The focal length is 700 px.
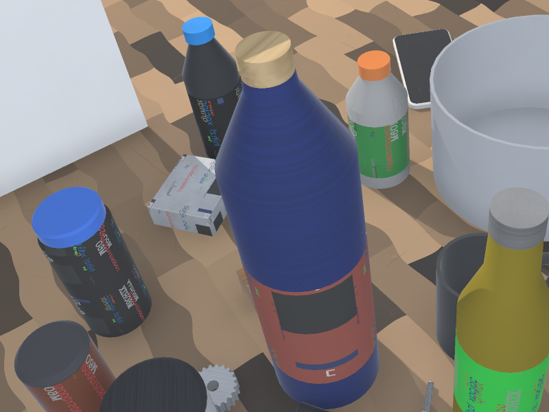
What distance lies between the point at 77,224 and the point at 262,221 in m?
0.20

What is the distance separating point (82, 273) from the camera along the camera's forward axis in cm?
56.8

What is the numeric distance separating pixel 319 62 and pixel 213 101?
0.23 metres

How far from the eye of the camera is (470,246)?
21.72 inches

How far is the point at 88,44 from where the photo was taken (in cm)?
75.4

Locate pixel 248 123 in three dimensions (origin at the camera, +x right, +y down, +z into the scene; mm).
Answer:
(-15, -45, 384)

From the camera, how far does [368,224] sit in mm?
686

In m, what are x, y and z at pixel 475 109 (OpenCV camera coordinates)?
(0.219, -0.105, 0.756)

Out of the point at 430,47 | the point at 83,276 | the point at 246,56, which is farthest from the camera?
the point at 430,47

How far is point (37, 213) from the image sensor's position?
0.56 meters

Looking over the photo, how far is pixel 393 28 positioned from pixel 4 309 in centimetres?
59.0

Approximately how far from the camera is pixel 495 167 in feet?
1.95

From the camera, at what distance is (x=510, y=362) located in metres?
0.42

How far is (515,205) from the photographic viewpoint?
0.37 meters

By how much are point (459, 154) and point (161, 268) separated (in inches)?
12.03

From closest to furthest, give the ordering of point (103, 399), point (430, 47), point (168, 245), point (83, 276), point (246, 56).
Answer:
point (246, 56) < point (103, 399) < point (83, 276) < point (168, 245) < point (430, 47)

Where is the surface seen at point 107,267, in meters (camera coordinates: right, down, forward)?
(-0.139, 0.051, 0.576)

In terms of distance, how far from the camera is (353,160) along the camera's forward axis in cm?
40.8

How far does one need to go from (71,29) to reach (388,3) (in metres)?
0.45

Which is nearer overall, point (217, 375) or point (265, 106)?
point (265, 106)

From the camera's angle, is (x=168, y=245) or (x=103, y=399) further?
(x=168, y=245)

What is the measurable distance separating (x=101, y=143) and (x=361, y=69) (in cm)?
35.1
